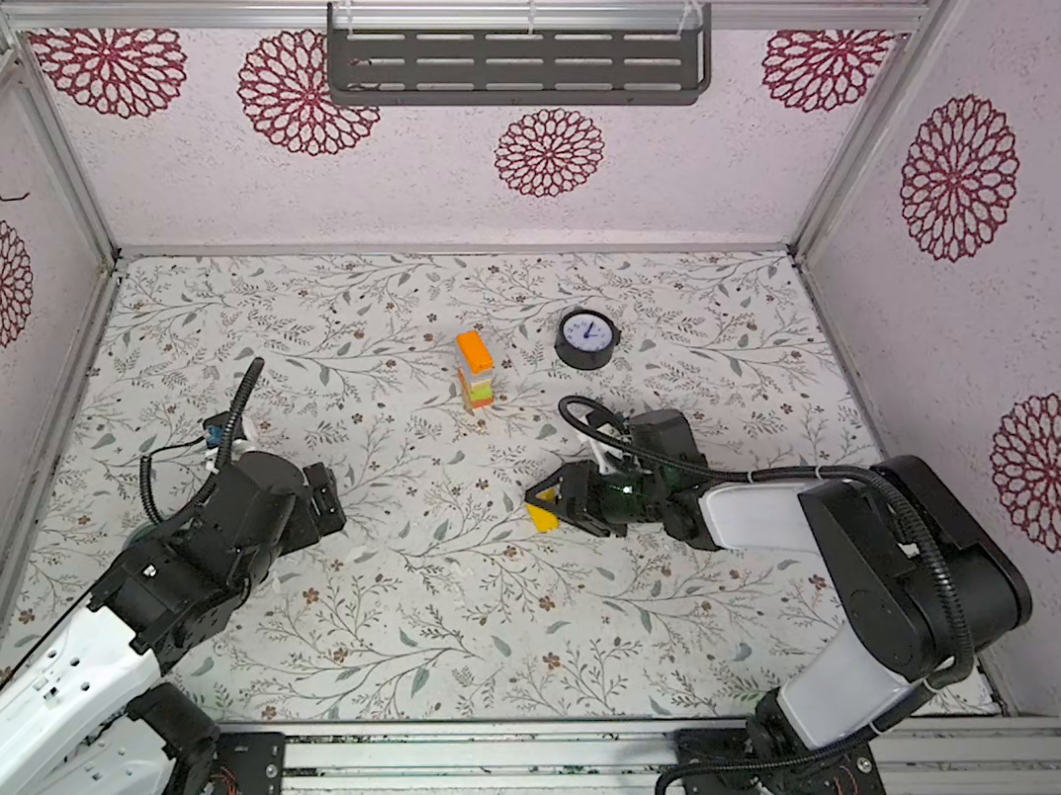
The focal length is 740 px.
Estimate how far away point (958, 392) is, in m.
0.939
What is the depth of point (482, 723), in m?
0.794
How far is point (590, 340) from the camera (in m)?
1.091
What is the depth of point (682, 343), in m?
1.120
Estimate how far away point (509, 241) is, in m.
1.284
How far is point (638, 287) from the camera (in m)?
1.195
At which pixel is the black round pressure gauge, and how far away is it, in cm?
(587, 338), 109.3 cm
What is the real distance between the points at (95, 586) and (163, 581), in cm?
4.7
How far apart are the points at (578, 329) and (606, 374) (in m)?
0.077
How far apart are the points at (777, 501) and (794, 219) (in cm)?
79.9
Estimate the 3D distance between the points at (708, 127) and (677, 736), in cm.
82.1
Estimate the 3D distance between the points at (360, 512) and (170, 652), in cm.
42.4
